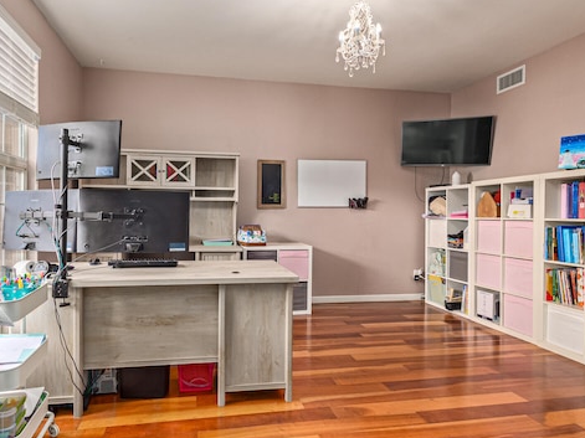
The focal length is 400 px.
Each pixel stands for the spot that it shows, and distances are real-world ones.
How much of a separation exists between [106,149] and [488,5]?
9.98 feet

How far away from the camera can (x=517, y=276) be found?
13.2ft

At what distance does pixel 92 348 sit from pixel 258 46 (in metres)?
3.03

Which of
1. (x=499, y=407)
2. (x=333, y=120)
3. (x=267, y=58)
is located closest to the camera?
(x=499, y=407)

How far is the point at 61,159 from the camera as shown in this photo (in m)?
2.12

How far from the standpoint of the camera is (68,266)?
2.28m

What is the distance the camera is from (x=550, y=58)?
4.10m

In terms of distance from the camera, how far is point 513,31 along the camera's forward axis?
3709 mm

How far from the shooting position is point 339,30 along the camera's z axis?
11.6ft

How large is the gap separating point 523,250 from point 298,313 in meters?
2.30

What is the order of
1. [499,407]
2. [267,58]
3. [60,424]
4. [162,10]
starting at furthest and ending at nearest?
[267,58] > [162,10] > [499,407] > [60,424]

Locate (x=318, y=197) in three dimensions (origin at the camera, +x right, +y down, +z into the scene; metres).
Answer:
(0.31, -0.27, 5.05)

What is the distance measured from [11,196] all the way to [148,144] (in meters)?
2.50

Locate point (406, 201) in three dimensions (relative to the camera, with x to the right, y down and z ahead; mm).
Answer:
(1475, -232, 5389)

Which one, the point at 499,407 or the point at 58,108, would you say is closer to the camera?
the point at 499,407

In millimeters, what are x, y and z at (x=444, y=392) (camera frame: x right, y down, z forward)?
(975, 1132, 2728)

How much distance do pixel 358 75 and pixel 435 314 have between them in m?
2.91

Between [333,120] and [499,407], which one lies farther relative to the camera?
[333,120]

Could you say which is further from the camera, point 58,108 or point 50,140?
point 58,108

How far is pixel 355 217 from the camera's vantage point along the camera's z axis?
17.1 feet

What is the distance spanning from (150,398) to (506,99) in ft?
15.1

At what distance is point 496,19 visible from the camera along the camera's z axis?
346 centimetres

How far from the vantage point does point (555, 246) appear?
12.0 ft
